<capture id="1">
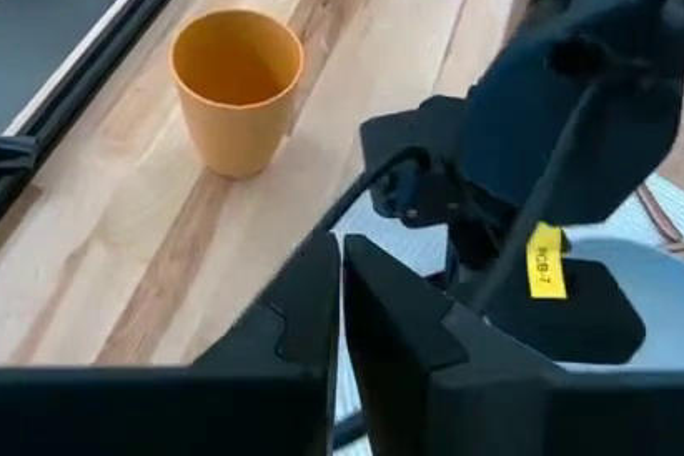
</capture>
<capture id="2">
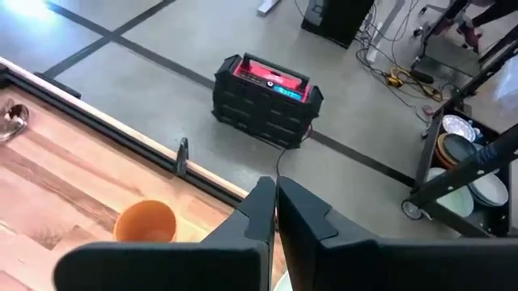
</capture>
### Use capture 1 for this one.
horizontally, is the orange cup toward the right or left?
left

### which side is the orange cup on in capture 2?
left

